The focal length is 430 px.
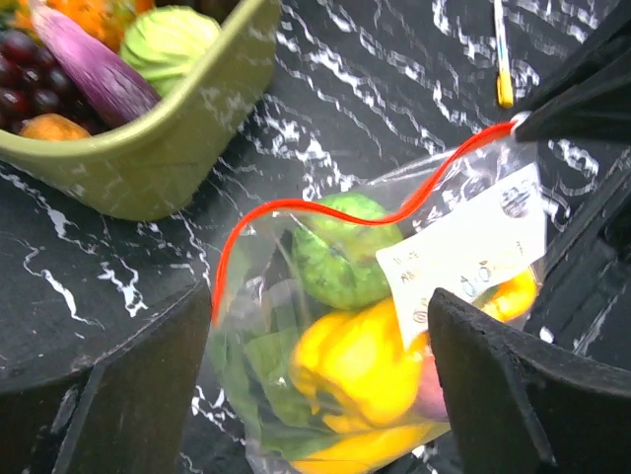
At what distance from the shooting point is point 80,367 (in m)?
0.078

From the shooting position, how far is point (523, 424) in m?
0.077

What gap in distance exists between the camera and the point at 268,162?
1.407 feet

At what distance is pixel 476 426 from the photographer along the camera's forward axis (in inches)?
4.01

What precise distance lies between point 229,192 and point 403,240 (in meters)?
0.218

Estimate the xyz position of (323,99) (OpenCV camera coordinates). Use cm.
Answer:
(0.9, -14.8, 46.1)

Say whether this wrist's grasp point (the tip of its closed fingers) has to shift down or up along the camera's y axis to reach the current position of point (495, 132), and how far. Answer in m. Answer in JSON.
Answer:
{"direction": "up", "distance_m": 0.086}

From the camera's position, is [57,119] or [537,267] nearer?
[537,267]

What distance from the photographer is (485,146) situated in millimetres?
269

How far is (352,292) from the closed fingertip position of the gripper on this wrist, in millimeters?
108

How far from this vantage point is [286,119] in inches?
17.59

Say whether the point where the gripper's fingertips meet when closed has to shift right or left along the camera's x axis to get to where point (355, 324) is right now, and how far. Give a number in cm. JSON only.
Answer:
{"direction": "right", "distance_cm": 2.3}

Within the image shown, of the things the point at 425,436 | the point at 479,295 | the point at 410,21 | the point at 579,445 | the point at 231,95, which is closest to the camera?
the point at 579,445

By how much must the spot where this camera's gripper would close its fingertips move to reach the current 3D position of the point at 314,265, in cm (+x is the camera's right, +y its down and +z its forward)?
(-0.1, -0.3, 11.1)

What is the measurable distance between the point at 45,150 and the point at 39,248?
187mm

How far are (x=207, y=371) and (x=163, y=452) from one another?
0.847ft

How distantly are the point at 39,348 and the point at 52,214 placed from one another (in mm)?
118

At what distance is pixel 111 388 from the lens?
85 mm

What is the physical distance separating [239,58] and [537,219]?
229mm

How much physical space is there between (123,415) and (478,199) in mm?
222

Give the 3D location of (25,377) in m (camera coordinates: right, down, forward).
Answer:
(-0.049, 0.024, 0.072)

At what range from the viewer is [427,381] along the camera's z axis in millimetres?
252

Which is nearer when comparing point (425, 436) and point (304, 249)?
point (304, 249)

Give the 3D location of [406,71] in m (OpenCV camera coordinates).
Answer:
(0.104, -0.189, 0.485)

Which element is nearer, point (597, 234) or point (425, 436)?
point (425, 436)

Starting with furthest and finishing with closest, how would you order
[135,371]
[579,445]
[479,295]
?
[479,295], [135,371], [579,445]

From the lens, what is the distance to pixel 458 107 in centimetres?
47.7
